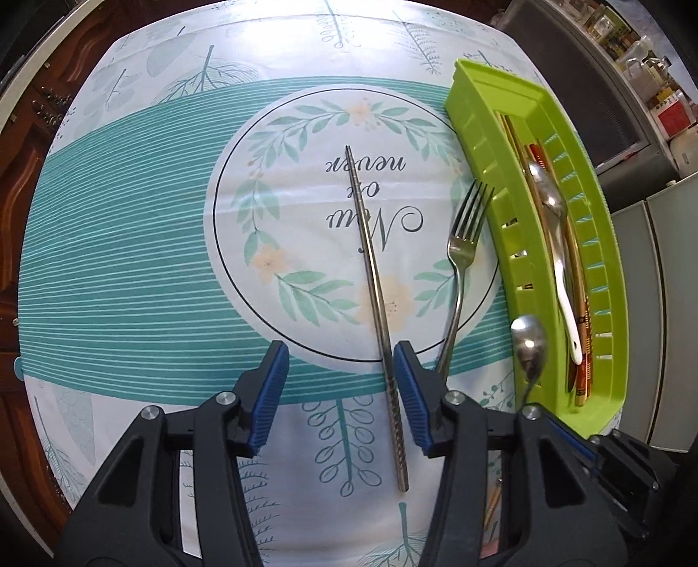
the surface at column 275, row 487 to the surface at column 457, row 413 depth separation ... 0.05 m
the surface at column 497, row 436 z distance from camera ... 0.06 m
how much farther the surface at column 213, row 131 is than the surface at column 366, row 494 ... 0.03 m
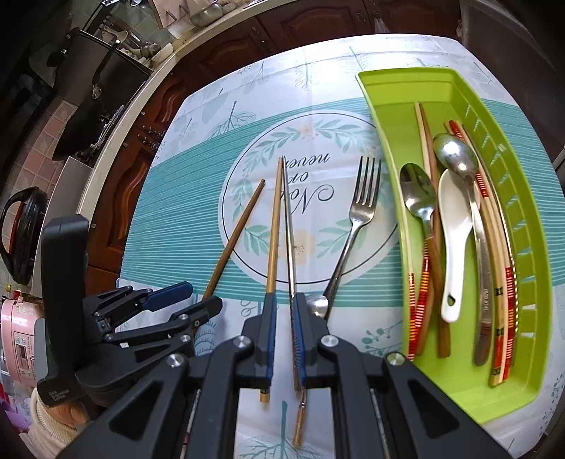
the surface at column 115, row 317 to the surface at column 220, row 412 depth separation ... 0.09 m
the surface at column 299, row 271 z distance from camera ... 0.18 m
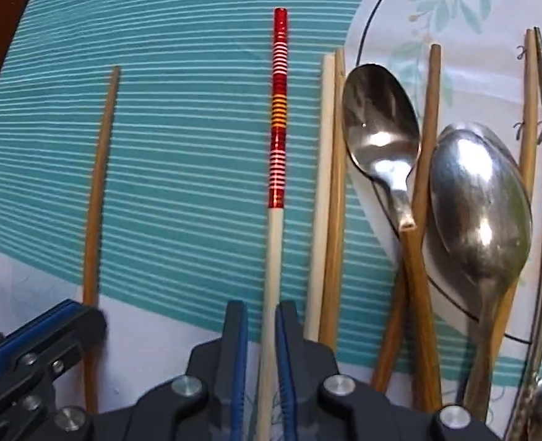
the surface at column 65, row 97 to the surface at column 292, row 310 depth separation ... 0.07 m
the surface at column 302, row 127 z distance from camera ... 0.15 m
